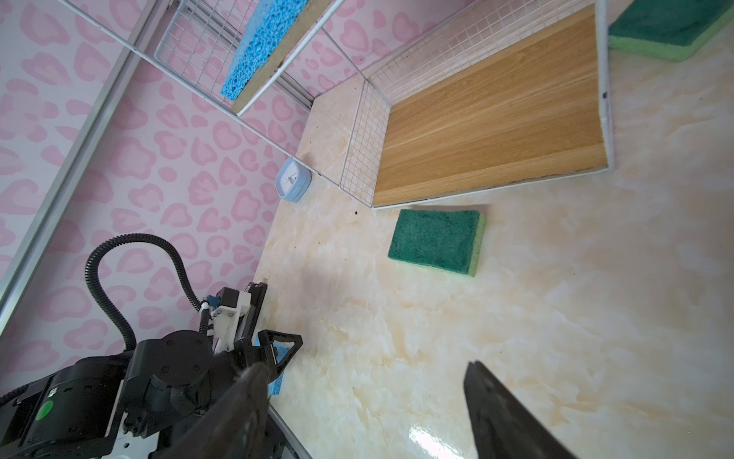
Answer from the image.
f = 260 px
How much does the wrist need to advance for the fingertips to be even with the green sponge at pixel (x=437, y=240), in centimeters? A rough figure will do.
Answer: 22 cm
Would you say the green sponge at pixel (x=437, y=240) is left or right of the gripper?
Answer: right
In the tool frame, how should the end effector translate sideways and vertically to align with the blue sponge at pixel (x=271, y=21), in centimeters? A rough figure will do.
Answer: 7 cm left / 13 cm up
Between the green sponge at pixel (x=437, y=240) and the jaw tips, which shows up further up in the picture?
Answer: the green sponge at pixel (x=437, y=240)
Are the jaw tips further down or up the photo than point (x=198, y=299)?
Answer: down
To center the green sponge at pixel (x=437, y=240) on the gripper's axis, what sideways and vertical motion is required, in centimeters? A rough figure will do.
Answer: 9 cm right / 6 cm down
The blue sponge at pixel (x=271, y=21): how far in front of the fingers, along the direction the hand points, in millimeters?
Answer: 162 mm
